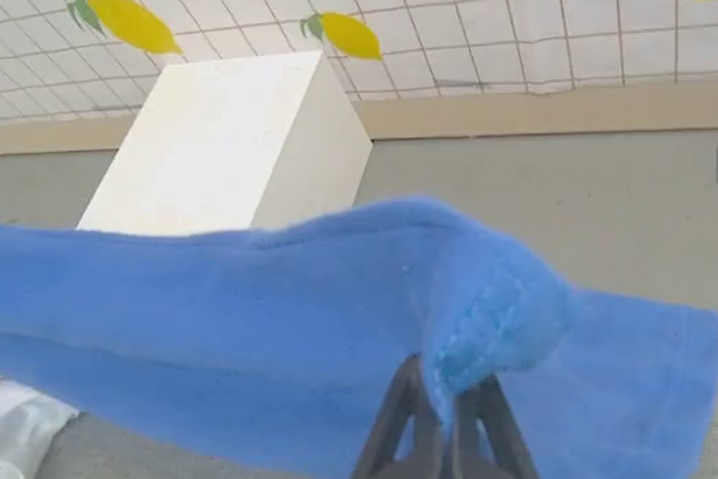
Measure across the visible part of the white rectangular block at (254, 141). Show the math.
Real size: about 28.3 cm
Edges: (113, 159), (362, 128)
Apparent size = sqrt((362 - 113)^2 + (159 - 128)^2) = 251 px
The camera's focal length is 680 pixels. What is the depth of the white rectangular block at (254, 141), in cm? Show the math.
Distance = focal length * real size / apparent size = 680 * 28.3 / 251 = 76.7 cm
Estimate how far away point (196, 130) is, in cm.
73.1
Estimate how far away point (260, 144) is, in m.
0.681
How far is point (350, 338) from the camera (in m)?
0.139
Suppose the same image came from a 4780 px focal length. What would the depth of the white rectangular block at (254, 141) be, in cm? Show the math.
Distance = focal length * real size / apparent size = 4780 * 28.3 / 251 = 538.9 cm
